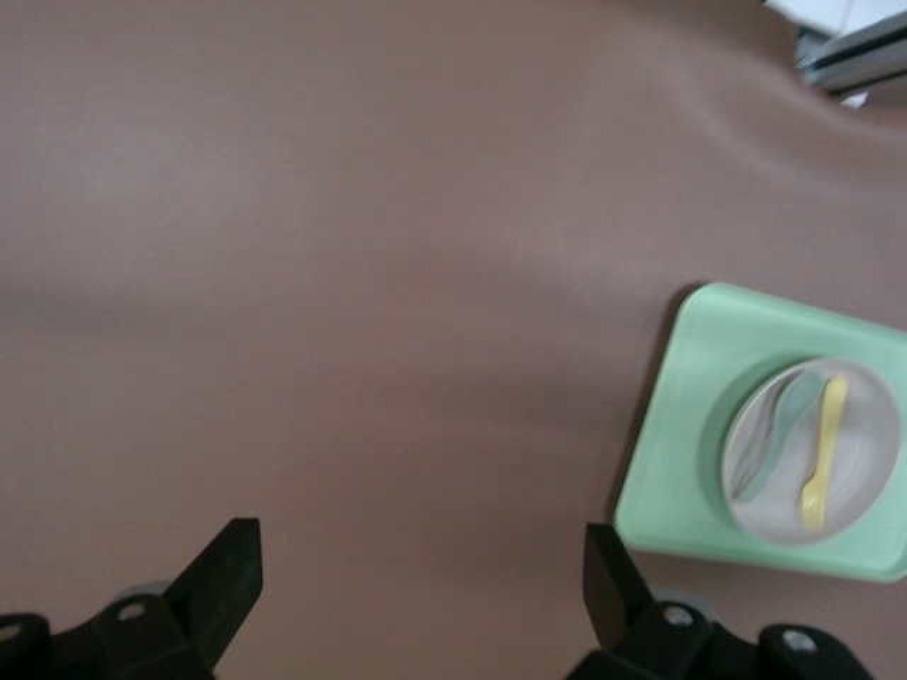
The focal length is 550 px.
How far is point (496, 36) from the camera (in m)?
0.437
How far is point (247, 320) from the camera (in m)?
0.442
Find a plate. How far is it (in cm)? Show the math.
Location: (868, 446)
Edge pixels: (780, 543), (841, 360)
Size in the image = sqrt((841 - 780)^2 + (543 - 360)^2) = 193 px
Actual size ≈ 19.0 cm
Depth = focal length * actual size / size in the image = 550 * 19.0 / 193 = 54.1 cm
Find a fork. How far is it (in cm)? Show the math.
Location: (814, 495)
Edge pixels: (808, 531), (835, 377)
Size in the image = sqrt((835 - 808)^2 + (531 - 377)^2) = 156 px
Actual size ≈ 16.0 cm
Depth = focal length * actual size / size in the image = 550 * 16.0 / 156 = 56.4 cm
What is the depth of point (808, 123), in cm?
49.8
